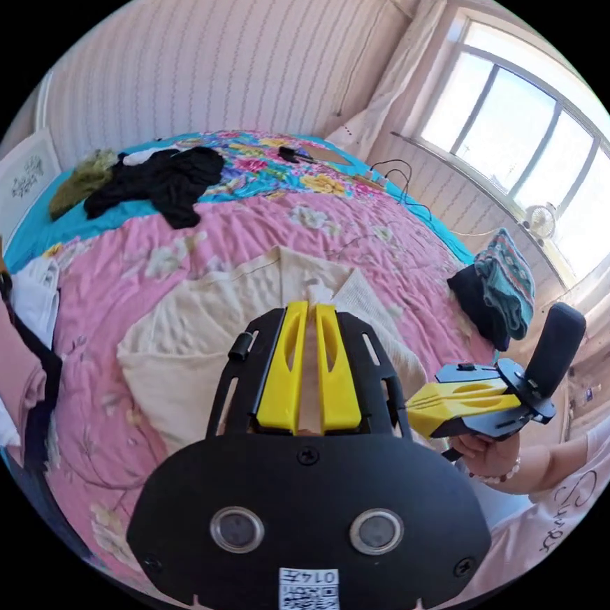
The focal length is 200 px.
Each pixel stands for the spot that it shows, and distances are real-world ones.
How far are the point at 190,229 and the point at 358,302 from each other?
1.558 feet

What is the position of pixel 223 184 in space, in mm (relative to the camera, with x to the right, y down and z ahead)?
(-321, -467, 649)

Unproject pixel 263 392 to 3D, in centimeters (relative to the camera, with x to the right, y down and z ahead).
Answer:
(-1.6, 3.3, 7.1)

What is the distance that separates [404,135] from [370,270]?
6.337 ft

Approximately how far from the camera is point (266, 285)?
430mm

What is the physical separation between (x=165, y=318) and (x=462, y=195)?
6.659 feet

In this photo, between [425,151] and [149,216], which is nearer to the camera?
[149,216]

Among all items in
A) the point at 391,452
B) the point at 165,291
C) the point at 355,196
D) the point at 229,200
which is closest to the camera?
the point at 391,452

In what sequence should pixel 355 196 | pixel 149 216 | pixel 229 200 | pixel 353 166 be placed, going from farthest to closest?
pixel 353 166, pixel 355 196, pixel 229 200, pixel 149 216

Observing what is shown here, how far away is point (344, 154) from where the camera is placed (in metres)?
1.300

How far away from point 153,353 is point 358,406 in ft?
1.092

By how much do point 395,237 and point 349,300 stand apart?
0.434 metres

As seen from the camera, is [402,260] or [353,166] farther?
[353,166]

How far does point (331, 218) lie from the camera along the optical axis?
630mm

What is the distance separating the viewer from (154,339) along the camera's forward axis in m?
0.289

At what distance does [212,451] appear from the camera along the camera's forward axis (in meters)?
0.046

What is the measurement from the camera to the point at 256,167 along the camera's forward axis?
78.6 cm

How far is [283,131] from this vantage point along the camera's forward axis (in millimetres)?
1331

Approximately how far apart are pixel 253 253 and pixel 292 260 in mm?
97

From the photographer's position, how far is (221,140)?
958 millimetres

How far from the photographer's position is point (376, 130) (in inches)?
54.59

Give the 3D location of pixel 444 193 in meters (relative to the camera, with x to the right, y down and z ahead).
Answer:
(1.211, -0.980, 1.285)

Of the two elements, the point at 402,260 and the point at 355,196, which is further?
the point at 355,196
